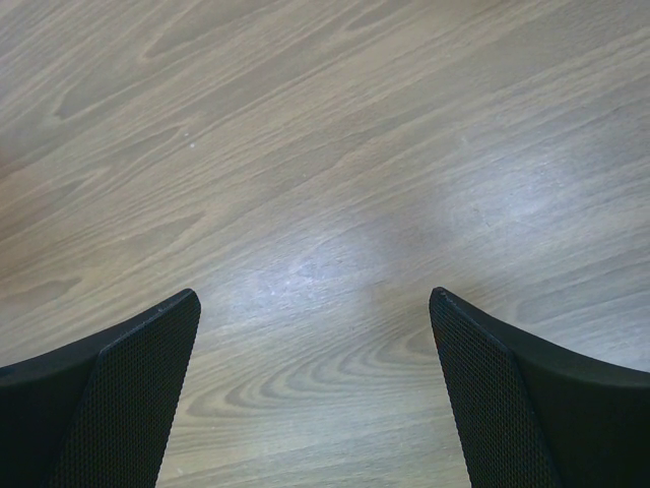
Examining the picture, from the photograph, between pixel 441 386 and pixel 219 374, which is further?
pixel 219 374

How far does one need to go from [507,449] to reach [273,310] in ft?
0.671

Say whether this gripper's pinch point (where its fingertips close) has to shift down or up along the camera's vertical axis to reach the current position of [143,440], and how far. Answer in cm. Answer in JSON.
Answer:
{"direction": "down", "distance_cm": 3.2}

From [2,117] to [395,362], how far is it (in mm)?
426

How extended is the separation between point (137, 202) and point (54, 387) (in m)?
0.275

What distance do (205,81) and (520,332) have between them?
289 mm

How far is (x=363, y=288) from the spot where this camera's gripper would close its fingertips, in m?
0.111

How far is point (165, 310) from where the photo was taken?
121 mm

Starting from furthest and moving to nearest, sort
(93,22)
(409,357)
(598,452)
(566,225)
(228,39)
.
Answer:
(93,22), (228,39), (409,357), (566,225), (598,452)

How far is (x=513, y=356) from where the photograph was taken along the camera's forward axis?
8.4cm

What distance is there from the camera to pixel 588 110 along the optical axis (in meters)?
0.218

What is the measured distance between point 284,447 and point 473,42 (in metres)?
0.287

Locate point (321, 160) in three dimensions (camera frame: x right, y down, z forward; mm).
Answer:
(-4, -58, 269)

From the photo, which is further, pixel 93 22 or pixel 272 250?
pixel 93 22

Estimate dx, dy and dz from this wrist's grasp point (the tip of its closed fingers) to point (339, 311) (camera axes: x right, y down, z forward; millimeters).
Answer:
(14, 23, 111)

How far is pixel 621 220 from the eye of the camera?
0.691 feet

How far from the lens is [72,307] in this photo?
33.8cm

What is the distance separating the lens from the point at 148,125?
31.9 centimetres

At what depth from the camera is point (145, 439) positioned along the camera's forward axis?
0.348 feet

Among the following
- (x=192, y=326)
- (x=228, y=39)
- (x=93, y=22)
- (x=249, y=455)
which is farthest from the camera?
(x=93, y=22)

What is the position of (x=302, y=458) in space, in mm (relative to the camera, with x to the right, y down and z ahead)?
(-17, 141, 264)

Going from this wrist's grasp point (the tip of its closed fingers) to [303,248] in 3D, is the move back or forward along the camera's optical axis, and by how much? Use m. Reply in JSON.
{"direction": "forward", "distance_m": 0.121}

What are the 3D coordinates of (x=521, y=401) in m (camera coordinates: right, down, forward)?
(0.039, 0.031, 0.079)

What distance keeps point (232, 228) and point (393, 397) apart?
0.159 metres

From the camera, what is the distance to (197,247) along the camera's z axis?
299mm

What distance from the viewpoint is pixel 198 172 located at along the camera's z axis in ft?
0.989

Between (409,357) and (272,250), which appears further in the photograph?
(272,250)
